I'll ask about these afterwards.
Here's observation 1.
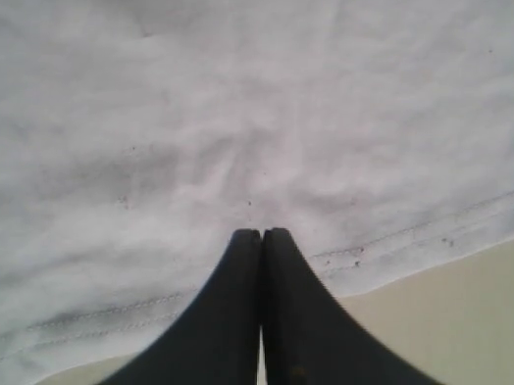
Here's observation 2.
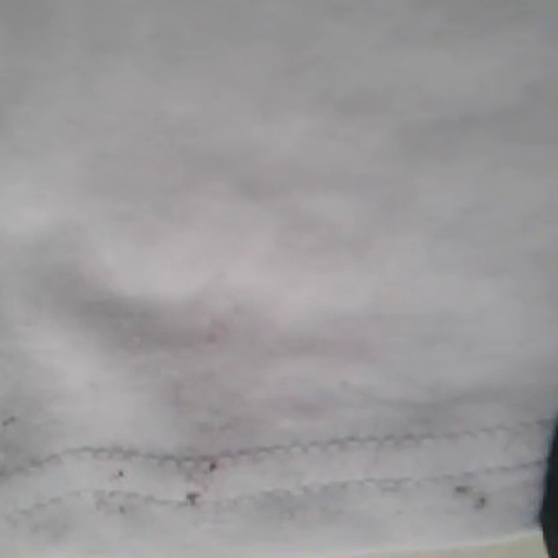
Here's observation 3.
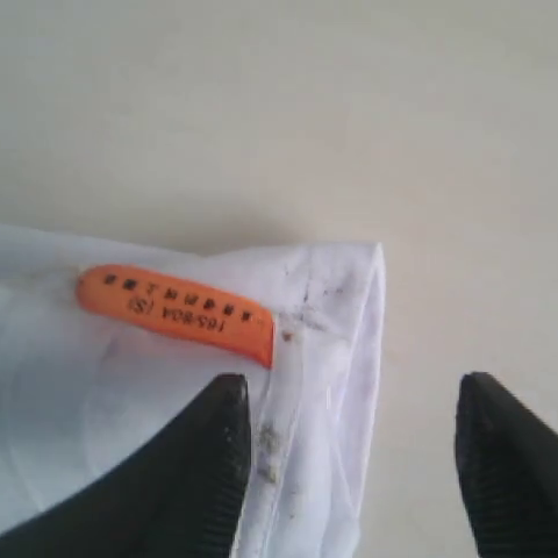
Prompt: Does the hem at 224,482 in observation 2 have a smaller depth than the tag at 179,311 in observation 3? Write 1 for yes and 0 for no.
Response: 1

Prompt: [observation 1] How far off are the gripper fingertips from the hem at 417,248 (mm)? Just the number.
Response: 108

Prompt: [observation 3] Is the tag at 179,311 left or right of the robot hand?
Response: left

